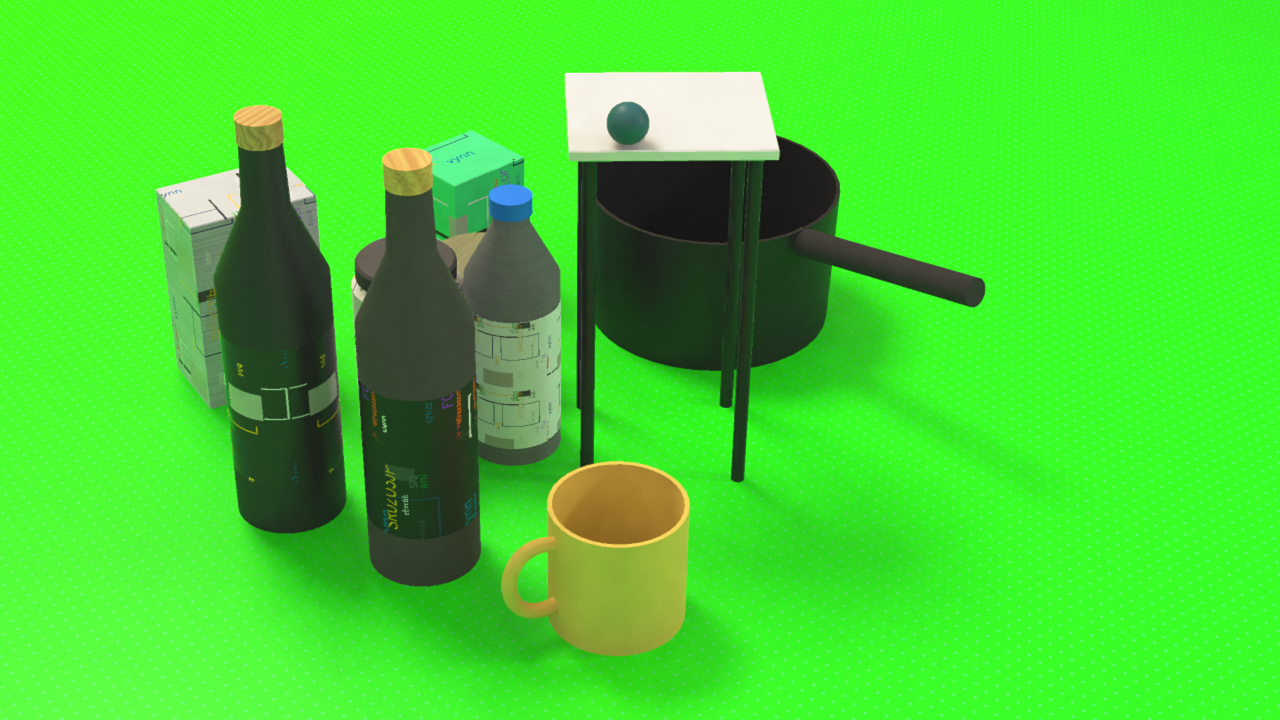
The ball at (627, 123) sits 1.30 m from the camera.
The mug at (611, 578) sits 1.28 m from the camera.
The bottle at (515, 334) sits 1.43 m from the camera.
The point at (286, 311) sits 1.32 m from the camera.
The point at (238, 406) sits 1.37 m from the camera.
The point at (71, 27) sits 2.11 m from the camera.
The distance between the camera and the point at (105, 658) comes out to 1.30 m.
Of the two, the point at (432, 421) and the point at (582, 18), the one nearest the camera is the point at (432, 421).
